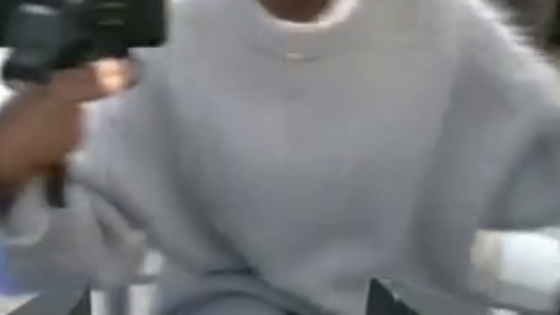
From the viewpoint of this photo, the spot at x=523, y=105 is 22.6 in away.
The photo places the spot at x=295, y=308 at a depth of 24.0 in.
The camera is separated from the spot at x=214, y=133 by 21.7 in.
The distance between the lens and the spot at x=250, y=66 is 21.5 in.
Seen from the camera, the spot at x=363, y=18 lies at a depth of 21.6 in.
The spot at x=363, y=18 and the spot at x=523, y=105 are 5.9 in apart.
